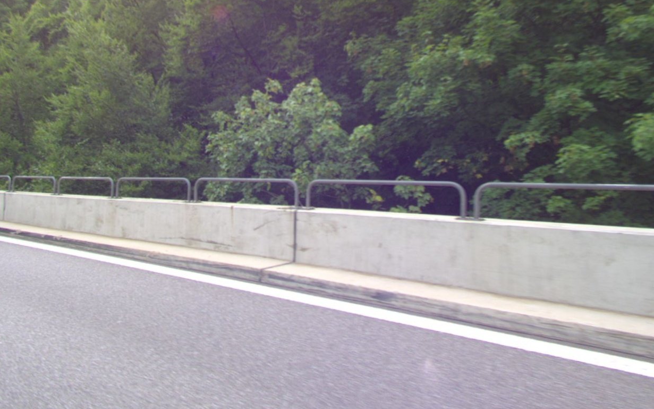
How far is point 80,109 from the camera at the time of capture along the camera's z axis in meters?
16.6

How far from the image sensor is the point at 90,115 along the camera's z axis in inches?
575

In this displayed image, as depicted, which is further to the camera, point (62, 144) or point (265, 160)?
point (62, 144)

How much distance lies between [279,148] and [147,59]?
9994 millimetres

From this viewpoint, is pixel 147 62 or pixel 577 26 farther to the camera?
pixel 147 62

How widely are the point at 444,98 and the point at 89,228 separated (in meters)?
7.15

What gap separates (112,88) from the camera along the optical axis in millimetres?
13715

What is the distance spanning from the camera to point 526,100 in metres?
9.89

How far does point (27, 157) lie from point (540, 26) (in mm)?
22114

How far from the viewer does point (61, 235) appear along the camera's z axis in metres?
10.2

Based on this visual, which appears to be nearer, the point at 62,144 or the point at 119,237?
the point at 119,237

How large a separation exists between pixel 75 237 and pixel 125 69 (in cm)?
714

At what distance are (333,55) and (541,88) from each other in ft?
20.1

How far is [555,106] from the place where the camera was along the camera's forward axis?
29.2 ft

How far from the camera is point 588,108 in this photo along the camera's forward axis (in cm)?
804

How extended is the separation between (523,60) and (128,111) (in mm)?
10079

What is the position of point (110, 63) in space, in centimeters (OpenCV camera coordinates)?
(-598, -376, 1394)

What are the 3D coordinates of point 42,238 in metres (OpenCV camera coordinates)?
(-5.65, 0.66, 10.15)

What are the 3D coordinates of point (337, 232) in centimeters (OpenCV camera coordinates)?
(12, 33, 677)

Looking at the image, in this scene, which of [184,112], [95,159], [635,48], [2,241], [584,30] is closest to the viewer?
[635,48]

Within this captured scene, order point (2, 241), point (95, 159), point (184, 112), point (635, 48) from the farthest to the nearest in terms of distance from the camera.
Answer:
point (184, 112) → point (95, 159) → point (2, 241) → point (635, 48)

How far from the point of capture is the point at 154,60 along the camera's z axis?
19.4 metres

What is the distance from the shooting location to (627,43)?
9.15m
